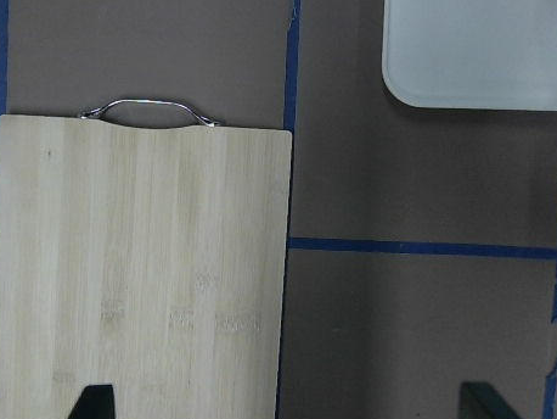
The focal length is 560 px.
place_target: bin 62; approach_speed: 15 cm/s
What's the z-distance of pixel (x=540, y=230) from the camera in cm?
49.8 cm
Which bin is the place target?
The place target is bin 62.
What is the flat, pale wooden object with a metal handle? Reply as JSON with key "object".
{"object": "cutting board"}
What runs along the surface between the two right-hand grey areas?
A strip of blue tape
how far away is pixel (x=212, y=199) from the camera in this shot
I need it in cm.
46.9 cm
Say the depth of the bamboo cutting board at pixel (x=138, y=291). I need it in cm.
47.0 cm
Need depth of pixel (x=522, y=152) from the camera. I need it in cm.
49.2 cm
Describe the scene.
A pale wooden cutting board with a metal handle lies on a dark grey surface marked with strips of blue tape. Part of a white, round-cornered object shows at the top right. Two dark gripper tips are visible at the bottom edge.
